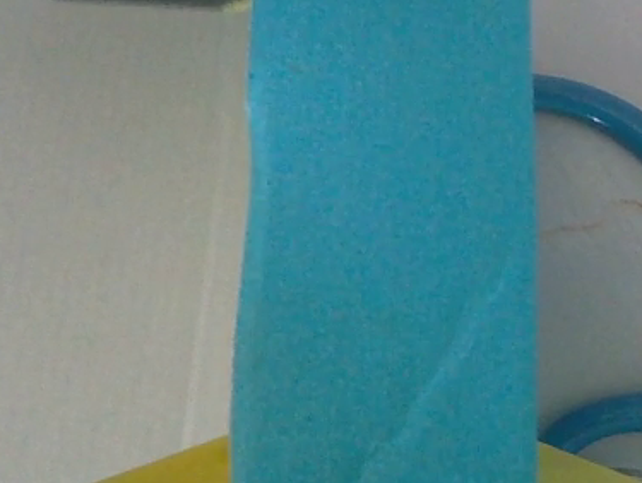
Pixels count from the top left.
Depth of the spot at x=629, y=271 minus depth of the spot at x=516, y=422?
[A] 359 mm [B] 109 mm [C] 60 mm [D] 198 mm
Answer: B
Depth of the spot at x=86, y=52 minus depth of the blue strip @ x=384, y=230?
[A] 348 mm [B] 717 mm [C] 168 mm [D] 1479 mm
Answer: C
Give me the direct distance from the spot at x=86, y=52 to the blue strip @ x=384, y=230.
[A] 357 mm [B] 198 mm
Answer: B
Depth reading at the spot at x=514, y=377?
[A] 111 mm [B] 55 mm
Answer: B
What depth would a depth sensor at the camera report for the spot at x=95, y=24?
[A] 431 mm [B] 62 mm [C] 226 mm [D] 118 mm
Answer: C
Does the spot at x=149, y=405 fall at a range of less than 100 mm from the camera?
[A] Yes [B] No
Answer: B
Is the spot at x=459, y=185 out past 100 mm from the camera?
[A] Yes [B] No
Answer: B
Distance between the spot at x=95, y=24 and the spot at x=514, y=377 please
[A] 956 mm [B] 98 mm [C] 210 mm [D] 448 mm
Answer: C
